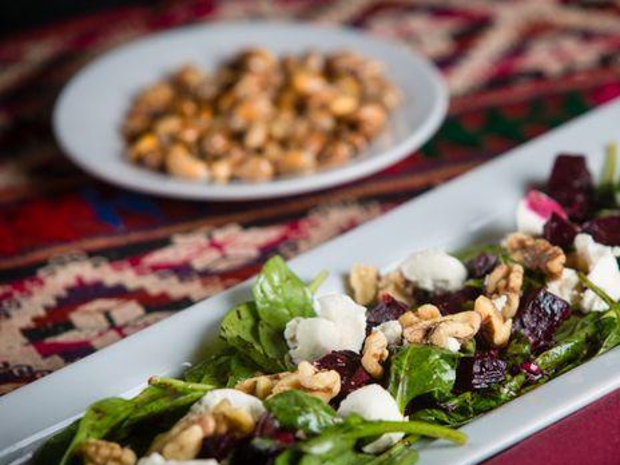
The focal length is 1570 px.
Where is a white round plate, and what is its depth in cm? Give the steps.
Pixel: (211, 48)
Opposite edges: (54, 112), (446, 94)
Span in the image = √((446 - 54)² + (112 - 94)²) = 392 px
True span ≈ 16.5 cm
Depth = focal length · true span / span in the image = 1570 · 16.5 / 392 = 66.1 cm
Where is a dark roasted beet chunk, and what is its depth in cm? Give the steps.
Pixel: (572, 186)
Opposite edges: (564, 154), (580, 219)
Span in the image = √((580 - 564)² + (219 - 154)²) = 67 px
True span ≈ 2.4 cm
Depth = focal length · true span / span in the image = 1570 · 2.4 / 67 = 56.2 cm
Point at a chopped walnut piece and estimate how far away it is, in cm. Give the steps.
Pixel: (202, 429)
Opposite edges: (148, 452), (249, 412)
Span in the image = √((249 - 148)² + (452 - 412)²) = 109 px
True span ≈ 3.0 cm
Depth = focal length · true span / span in the image = 1570 · 3.0 / 109 = 43.2 cm
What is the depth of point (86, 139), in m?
0.63
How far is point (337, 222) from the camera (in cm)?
60.5
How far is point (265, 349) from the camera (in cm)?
48.5
